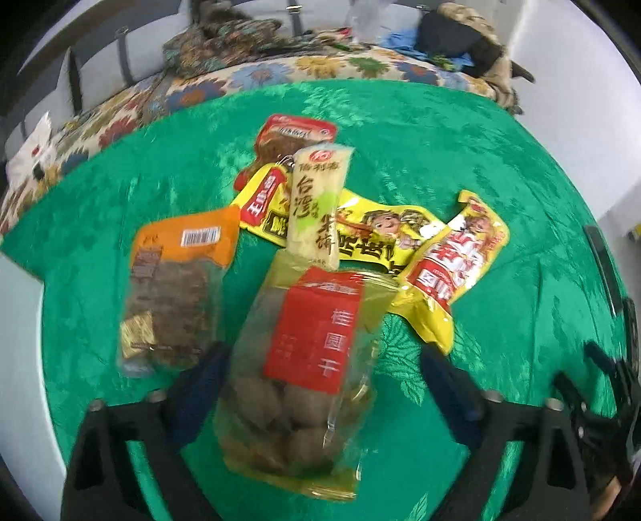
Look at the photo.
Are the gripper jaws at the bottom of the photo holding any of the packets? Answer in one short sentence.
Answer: No, the jaws are empty.
What's the depth of the red packet at (293,136) in this frame?
Answer: about 219 millimeters
In terms of distance from the camera, does the surface at (220,234) exceed the surface at (362,176)? Yes or no?
Answer: no
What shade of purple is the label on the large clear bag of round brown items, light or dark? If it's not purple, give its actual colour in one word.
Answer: Red
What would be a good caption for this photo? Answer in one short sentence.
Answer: Several packaged snacks lie on a green patterned cloth in front of a robot's grippers.
In this picture, how far from the camera is the green cloth at (461,160)?
Answer: about 239 millimeters
